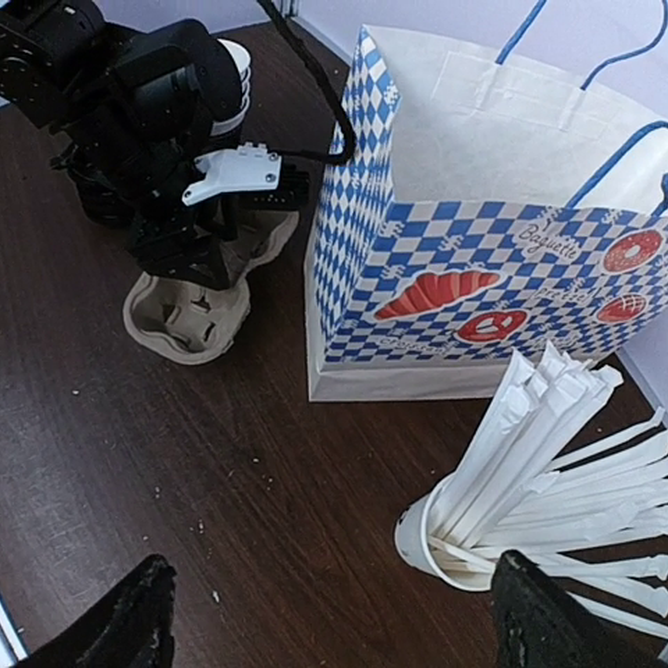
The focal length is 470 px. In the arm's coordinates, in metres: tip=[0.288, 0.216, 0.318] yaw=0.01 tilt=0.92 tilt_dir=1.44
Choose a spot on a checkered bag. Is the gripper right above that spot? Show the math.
Checkered bag: at (510, 209)
Going straight down, the gripper lands at: (273, 571)
Offset right in the image ≈ 0.095 m
Offset up in the image ≈ 0.154 m
Image right, in the arm's axes = (cos(yaw), sin(yaw)) = (cos(0.01), sin(0.01)) = (1.000, 0.010)
Image up, in the arm's axes = (-sin(yaw), cos(yaw)) = (-0.010, 1.000)
Move = offset right × image right + offset up × image up = 0.095 × (1.000, 0.010) + 0.154 × (-0.010, 1.000) = (0.093, 0.155) m
New position = tip + move = (0.288, 0.216) + (0.093, 0.155) = (0.381, 0.371) m
Length of the move = √(0.093² + 0.155²) = 0.181 m
Lined up (within 0.02 m)? 0.181 ≥ 0.02, so no
